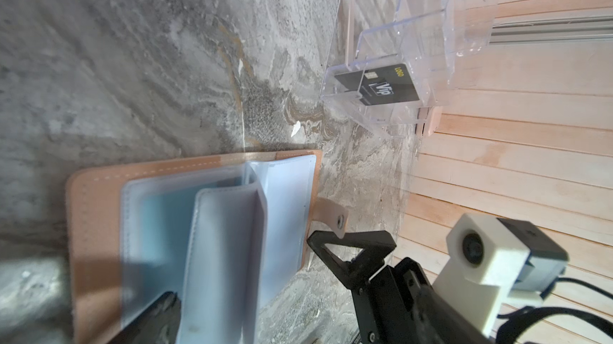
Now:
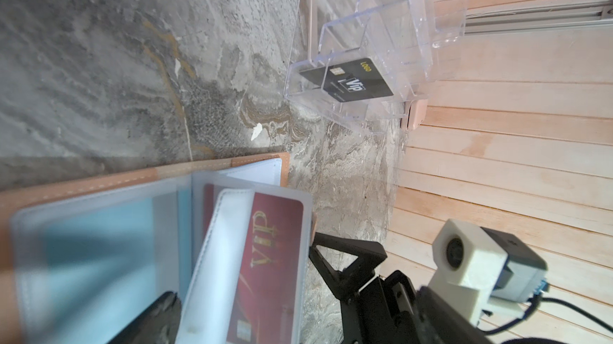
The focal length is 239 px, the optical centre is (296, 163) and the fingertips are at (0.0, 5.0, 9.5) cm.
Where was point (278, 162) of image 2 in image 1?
[313, 158]
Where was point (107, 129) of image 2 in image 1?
[185, 118]
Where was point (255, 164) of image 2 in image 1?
[294, 159]
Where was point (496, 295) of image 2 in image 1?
[516, 288]
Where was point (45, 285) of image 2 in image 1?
[138, 250]
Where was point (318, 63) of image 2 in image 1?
[354, 67]
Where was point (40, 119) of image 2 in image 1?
[141, 107]
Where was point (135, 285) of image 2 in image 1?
[200, 259]
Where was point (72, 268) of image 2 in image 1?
[158, 237]
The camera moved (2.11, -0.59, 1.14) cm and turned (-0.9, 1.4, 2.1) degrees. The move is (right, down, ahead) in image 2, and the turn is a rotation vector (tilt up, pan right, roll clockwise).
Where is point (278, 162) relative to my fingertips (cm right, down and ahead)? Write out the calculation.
In image 1: (313, 158)
Lens distortion: small
Corrected for the turn = (313, 158) rotated by (0.9, -1.4, -2.1) degrees = (307, 154)
Parallax in x = 307 - 278 = 29 px
Pixels from centre = 307 - 296 = 11 px
Depth = (focal length * move right - pixels from centre * move ahead) / parallax = (239 * 2.11 - 11 * 1.14) / 29 = (504.29 - 12.54) / 29 = 491.75 / 29 = 17.0 cm
Right of the camera = (x - centre x) * depth / focal length = (278 - 296) * 17.0 / 239 = -1.3 cm
Down from the camera = (y - centre y) * depth / focal length = (162 - 163) * 17.0 / 239 = -0.1 cm
From the fingertips = (right, down, depth) - fingertips = (-1.3, -0.1, 17.0) - (0.0, 5.0, 9.5) = (-1.3, -5.1, 7.5) cm
If I closed now, would that point be between the fingertips? no
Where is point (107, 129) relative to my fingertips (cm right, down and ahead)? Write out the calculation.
In image 1: (185, 118)
Lens distortion: small
Corrected for the turn = (185, 118) rotated by (0.9, -1.4, -2.1) degrees = (176, 118)
Parallax in x = 176 - 107 = 69 px
Pixels from centre = 176 - 296 = -120 px
Depth = (focal length * move right - pixels from centre * move ahead) / parallax = (239 * 2.11 - (-120) * 1.14) / 69 = (504.29 - (-136.8)) / 69 = 641.09 / 69 = 9.3 cm
Right of the camera = (x - centre x) * depth / focal length = (107 - 296) * 9.3 / 239 = -7.4 cm
Down from the camera = (y - centre y) * depth / focal length = (129 - 163) * 9.3 / 239 = -1.3 cm
From the fingertips = (right, down, depth) - fingertips = (-7.4, -1.3, 9.3) - (0.0, 5.0, 9.5) = (-7.4, -6.3, -0.2) cm
If I closed now, would that point be between the fingertips? no
